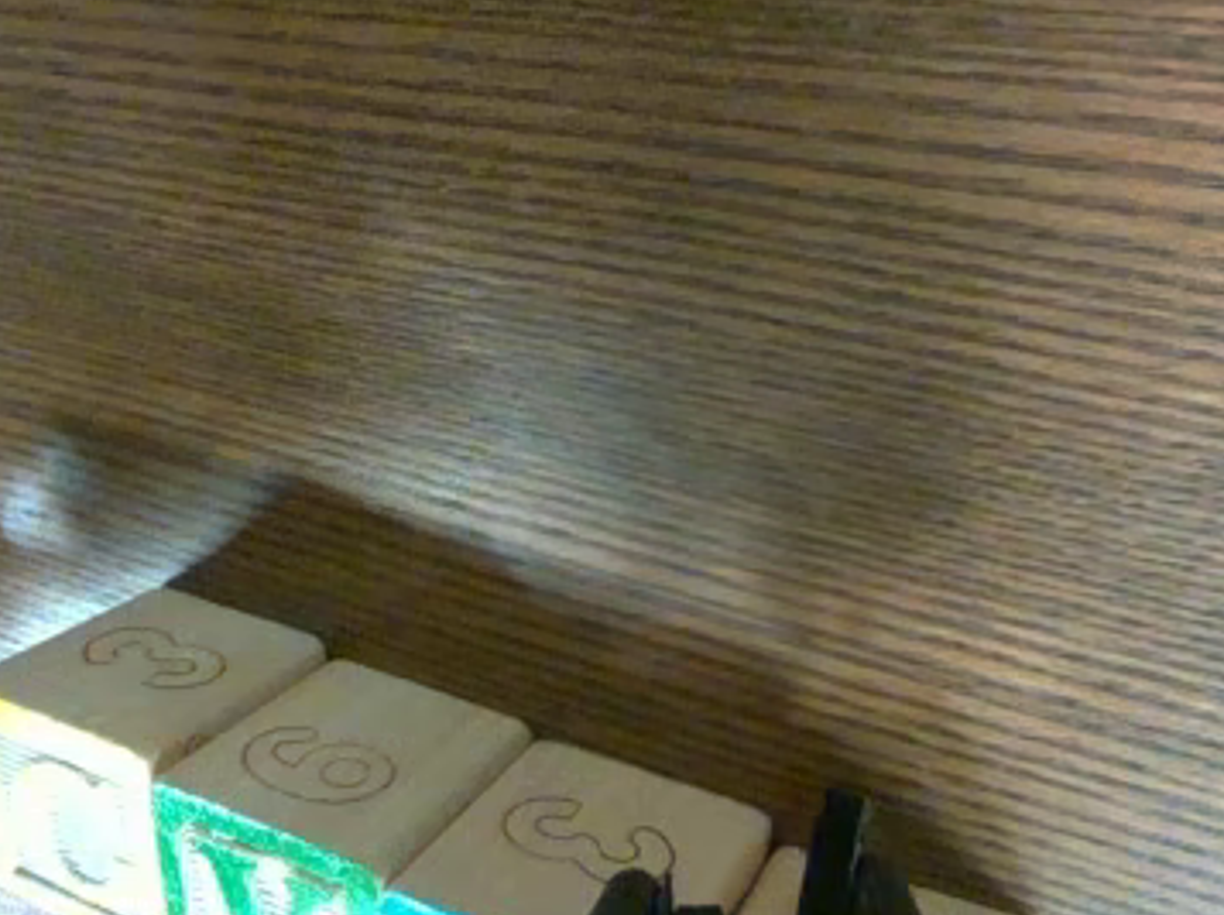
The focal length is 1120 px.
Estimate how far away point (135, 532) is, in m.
0.15
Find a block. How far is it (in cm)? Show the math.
Location: (114, 697)
Edge pixels: (26, 894), (183, 594)
Span in pixels = √((183 - 26)² + (894 - 594)²) = 339 px
Real span ≈ 4.0 cm
Depth = focal length · real span / span in pixels = 1120 · 4.0 / 339 = 13.2 cm
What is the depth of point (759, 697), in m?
0.12
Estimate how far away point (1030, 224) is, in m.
0.09
